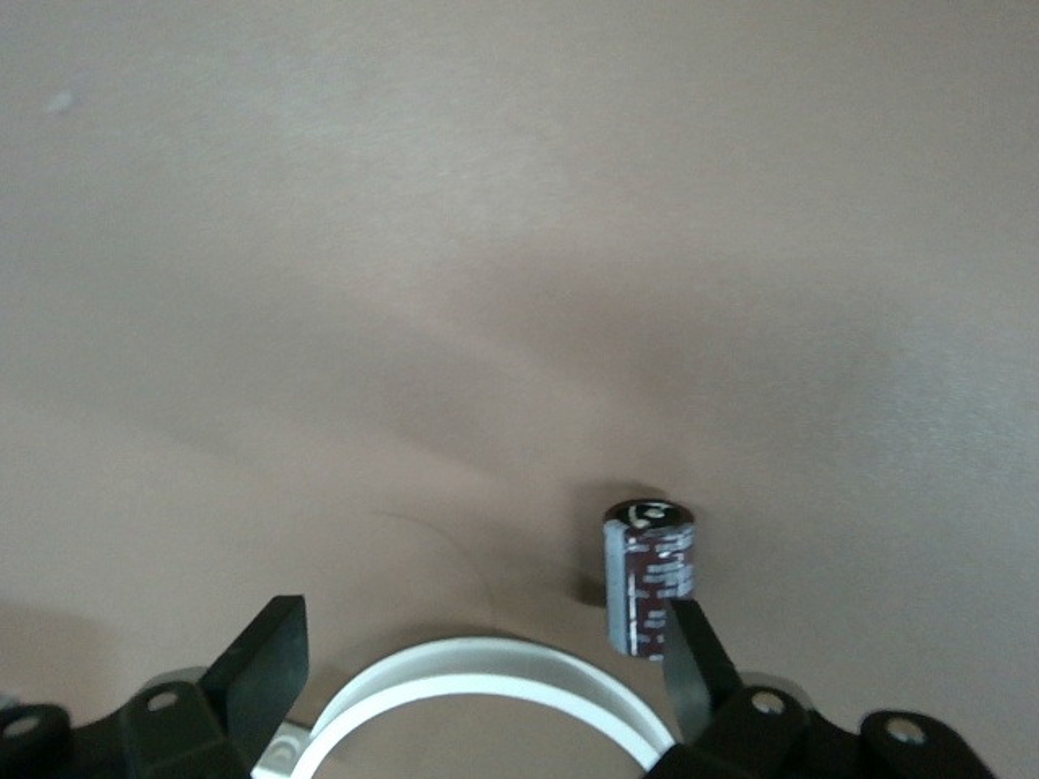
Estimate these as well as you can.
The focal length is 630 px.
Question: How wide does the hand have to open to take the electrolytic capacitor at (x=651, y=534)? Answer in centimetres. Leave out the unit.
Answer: 3

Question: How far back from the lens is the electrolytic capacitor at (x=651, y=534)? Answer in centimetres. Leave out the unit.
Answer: 20

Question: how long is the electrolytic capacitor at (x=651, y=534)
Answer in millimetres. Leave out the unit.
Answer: 52

